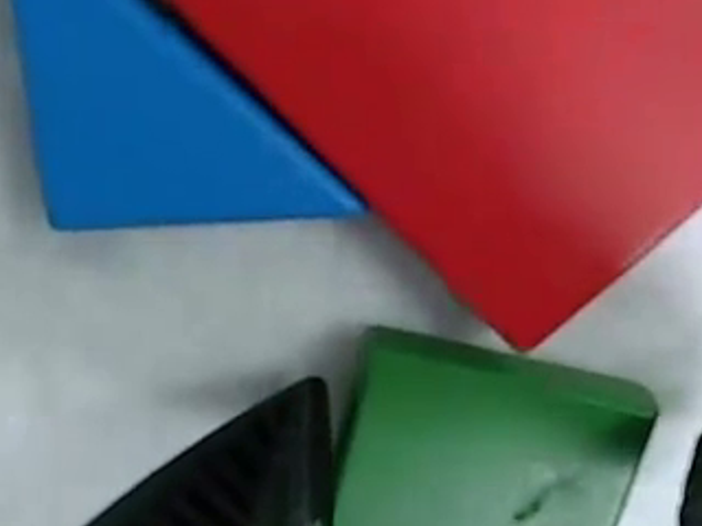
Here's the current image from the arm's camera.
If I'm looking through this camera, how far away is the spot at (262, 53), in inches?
4.1 inches
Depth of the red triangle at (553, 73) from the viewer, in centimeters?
10.4 centimeters
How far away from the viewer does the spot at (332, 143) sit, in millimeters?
106 millimeters
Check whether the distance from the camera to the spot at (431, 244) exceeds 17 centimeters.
No
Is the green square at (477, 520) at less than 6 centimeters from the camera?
No
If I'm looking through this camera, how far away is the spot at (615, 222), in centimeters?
10.8 centimeters
